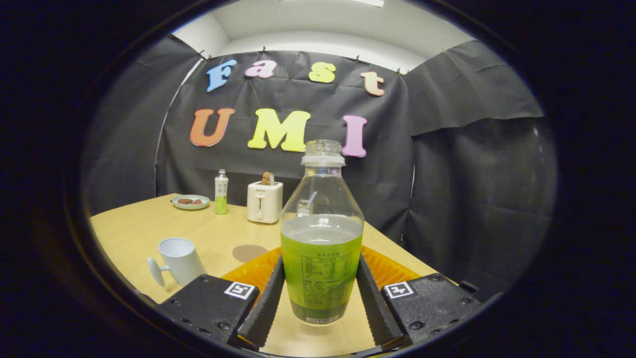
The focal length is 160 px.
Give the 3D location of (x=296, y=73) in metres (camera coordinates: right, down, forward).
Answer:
(-0.184, -0.894, 0.874)

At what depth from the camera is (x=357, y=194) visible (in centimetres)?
95.9

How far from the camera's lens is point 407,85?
922 millimetres

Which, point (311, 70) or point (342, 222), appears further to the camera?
point (311, 70)

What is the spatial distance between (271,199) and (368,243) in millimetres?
410

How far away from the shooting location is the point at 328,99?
0.926 meters

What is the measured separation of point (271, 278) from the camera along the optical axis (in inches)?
3.32

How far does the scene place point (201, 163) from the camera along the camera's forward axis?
811 millimetres

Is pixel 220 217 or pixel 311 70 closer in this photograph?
pixel 220 217

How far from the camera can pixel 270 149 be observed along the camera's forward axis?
892mm

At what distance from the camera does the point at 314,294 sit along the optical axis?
91mm

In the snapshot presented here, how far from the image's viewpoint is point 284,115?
0.896 m

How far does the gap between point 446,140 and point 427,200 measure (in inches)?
17.60

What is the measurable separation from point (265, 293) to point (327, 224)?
0.212 ft

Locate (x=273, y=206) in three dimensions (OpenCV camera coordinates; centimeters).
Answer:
(-19.6, 10.9, 61.4)

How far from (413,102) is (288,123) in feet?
3.036

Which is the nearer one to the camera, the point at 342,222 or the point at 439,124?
the point at 342,222

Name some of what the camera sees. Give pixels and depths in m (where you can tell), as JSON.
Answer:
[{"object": "round brown coaster", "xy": [249, 253], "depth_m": 0.338}, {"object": "orange ribbed mat", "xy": [385, 271], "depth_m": 0.089}, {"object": "small green-labelled bottle", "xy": [221, 192], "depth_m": 0.600}, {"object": "white cup", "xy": [180, 258]}, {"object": "table", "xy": [143, 231]}, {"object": "white toaster", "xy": [265, 200], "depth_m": 0.592}]
